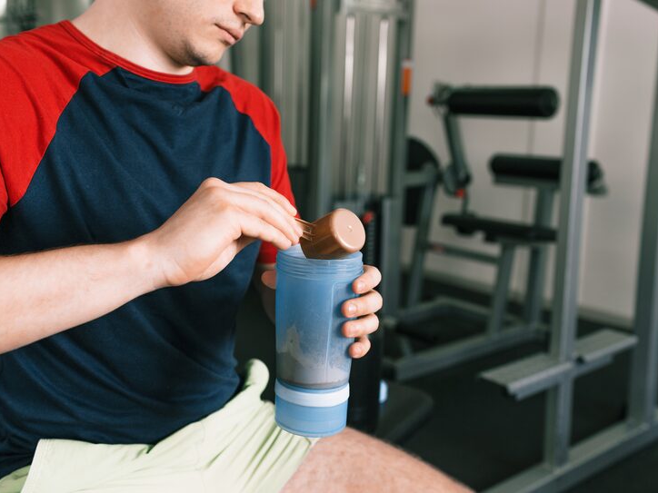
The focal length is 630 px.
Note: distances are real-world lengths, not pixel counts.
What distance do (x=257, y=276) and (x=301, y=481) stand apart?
1.21 feet

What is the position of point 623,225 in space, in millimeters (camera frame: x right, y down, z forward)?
(1640, -116, 3525)

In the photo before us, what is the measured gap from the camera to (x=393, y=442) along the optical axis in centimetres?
134

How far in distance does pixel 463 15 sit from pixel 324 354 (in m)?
3.80

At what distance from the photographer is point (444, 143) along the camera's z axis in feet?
14.1

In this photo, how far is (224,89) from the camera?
3.50 feet

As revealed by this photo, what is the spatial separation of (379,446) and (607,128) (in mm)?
3048

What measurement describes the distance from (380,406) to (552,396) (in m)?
0.79

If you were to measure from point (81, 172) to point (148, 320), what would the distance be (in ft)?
0.75

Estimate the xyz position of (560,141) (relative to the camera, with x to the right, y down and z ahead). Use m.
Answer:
(1.35, -0.61, 3.70)

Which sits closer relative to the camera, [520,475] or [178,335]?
[178,335]

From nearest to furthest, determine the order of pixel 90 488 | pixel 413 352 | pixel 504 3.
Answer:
1. pixel 90 488
2. pixel 413 352
3. pixel 504 3

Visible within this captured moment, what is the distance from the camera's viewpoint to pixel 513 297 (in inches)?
162

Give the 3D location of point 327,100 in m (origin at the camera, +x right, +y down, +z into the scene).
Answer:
(-0.01, -0.57, 2.46)

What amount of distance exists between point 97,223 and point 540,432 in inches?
80.8

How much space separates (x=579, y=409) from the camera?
2.61 meters

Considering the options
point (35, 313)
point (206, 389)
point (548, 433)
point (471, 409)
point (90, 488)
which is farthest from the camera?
point (471, 409)

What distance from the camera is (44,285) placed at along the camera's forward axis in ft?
2.08

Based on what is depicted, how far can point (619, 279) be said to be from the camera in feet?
11.7

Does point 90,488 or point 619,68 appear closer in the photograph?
point 90,488

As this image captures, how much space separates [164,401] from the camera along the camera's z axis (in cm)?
94

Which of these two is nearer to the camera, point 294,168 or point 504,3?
point 294,168

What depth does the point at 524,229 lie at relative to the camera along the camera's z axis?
3048mm
